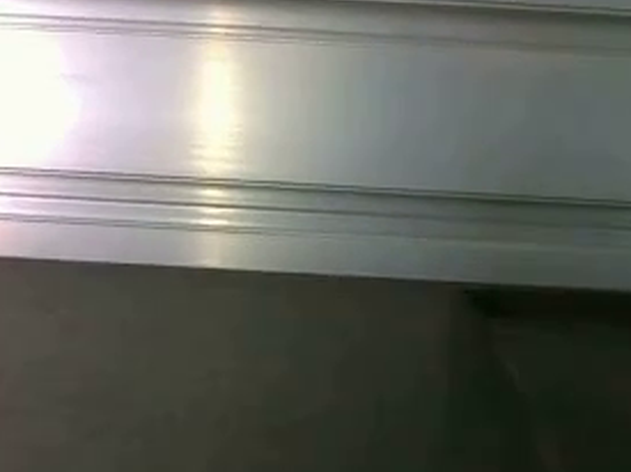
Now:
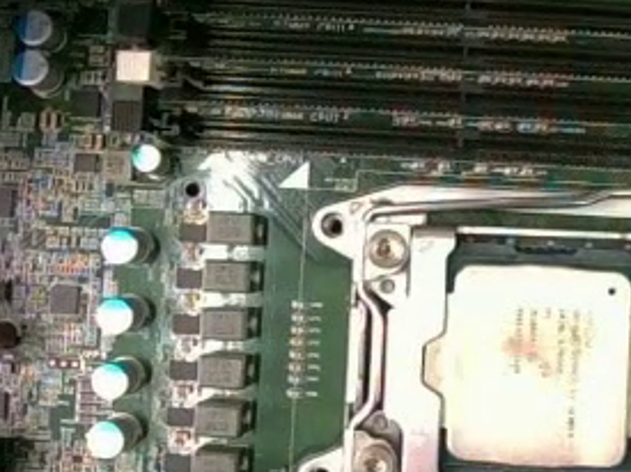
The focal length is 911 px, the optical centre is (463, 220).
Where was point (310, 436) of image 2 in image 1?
out of view
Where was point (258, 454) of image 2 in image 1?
out of view
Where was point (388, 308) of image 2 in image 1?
out of view
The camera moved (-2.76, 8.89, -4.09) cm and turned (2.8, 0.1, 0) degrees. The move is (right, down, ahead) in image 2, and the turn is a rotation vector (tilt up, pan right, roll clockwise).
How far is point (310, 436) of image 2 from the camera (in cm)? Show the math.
Same point in image 1: out of view, so can't triangulate
Depth: about 19.9 cm
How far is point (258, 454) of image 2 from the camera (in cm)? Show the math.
Same point in image 1: out of view, so can't triangulate
Depth: about 19.9 cm
